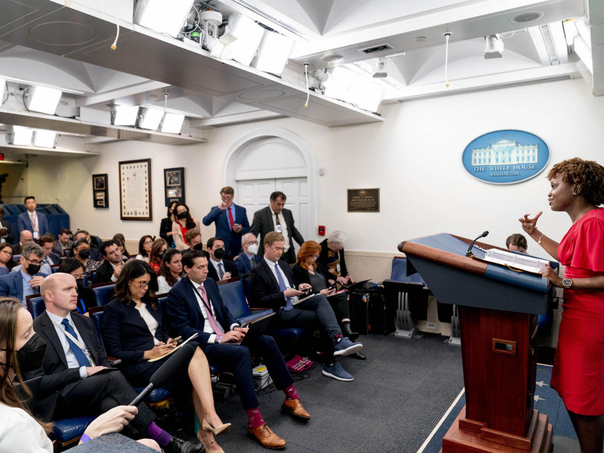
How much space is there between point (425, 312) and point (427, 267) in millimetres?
3479

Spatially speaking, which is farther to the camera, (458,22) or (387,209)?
(387,209)

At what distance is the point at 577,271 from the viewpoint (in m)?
2.01

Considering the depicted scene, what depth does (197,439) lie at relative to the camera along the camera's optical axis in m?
2.83

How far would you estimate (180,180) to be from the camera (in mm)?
7887

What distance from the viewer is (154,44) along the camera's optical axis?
2880 millimetres

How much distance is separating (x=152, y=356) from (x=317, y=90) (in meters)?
3.14

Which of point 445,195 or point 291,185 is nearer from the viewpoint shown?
point 445,195

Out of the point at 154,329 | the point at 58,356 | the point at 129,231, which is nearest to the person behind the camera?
the point at 58,356

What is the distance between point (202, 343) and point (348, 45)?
2671 mm

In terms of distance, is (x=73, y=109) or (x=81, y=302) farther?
(x=73, y=109)

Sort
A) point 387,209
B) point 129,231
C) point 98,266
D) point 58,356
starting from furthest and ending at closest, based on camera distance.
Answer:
point 129,231 > point 387,209 > point 98,266 > point 58,356

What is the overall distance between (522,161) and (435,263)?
11.8 feet

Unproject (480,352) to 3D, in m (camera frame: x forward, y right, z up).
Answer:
(2.09, 0.87, -0.61)

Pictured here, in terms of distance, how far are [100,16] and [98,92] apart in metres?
3.26

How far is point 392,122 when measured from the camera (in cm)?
579

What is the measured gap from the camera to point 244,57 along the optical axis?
352 cm

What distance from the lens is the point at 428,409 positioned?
3.35 metres

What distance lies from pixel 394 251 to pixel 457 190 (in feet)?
3.78

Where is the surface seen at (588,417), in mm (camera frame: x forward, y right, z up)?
(1977, 1314, -877)

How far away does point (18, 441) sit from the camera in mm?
1183

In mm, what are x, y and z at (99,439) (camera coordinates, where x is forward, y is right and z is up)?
(1051, -507, -534)

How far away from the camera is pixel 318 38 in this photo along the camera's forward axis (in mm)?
3757
